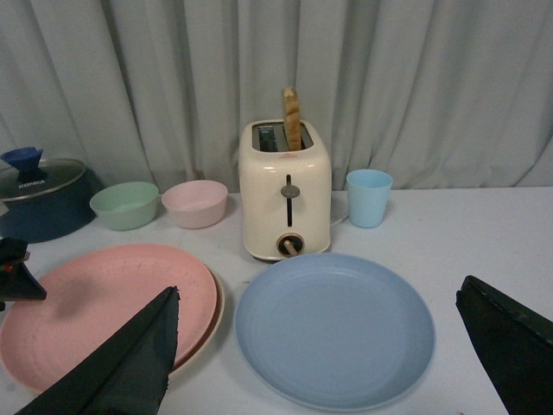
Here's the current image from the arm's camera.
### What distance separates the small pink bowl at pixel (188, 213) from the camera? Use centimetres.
59.6 centimetres

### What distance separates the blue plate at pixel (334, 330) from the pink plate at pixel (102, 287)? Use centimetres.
31.7 centimetres

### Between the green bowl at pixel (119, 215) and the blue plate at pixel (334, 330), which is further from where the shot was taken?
the green bowl

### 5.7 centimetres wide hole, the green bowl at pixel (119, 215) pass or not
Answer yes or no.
no

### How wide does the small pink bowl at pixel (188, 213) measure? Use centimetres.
11.0 centimetres

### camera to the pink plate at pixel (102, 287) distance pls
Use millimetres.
470 millimetres

